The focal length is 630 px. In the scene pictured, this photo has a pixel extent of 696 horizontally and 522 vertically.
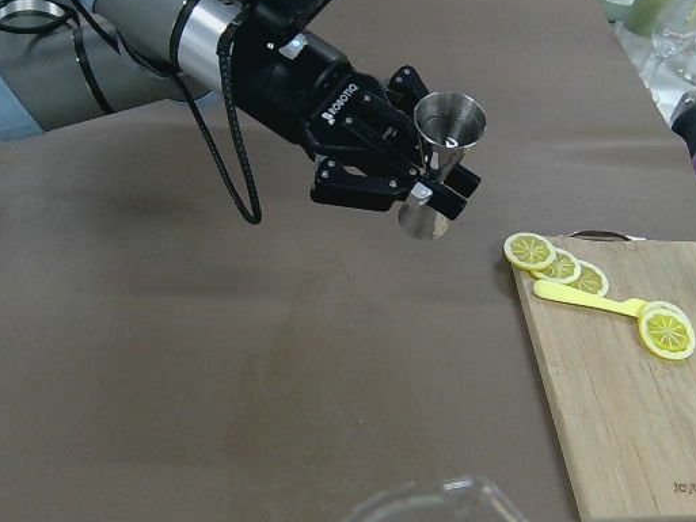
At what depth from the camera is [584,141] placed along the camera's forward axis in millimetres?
895

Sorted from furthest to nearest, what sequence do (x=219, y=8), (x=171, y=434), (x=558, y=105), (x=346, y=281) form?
(x=558, y=105) > (x=346, y=281) > (x=171, y=434) > (x=219, y=8)

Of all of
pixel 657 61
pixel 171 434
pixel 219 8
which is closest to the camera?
pixel 219 8

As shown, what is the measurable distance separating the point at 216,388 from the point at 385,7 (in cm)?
79.6

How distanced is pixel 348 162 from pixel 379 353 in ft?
0.802

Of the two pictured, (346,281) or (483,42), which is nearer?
(346,281)

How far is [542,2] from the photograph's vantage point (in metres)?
1.188

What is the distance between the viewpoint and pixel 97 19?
496mm

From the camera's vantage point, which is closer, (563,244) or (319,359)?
(319,359)

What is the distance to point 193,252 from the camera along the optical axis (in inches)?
27.11

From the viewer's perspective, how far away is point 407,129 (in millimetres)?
432

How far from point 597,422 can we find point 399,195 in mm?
308

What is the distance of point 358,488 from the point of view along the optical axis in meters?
0.527

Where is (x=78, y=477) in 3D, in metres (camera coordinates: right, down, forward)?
(-0.219, 0.177, 0.514)

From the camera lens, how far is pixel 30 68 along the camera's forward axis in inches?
19.67

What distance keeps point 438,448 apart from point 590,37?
34.14 inches

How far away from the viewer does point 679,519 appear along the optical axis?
522 millimetres

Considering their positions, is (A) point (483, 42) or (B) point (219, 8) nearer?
(B) point (219, 8)

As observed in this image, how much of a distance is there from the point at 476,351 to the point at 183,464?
298 mm

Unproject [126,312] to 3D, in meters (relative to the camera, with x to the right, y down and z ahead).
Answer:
(-0.219, 0.051, 0.628)

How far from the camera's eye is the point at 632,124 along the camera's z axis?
93.9cm

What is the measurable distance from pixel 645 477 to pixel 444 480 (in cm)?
17.6

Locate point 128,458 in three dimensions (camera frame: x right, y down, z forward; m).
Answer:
(-0.183, 0.166, 0.528)
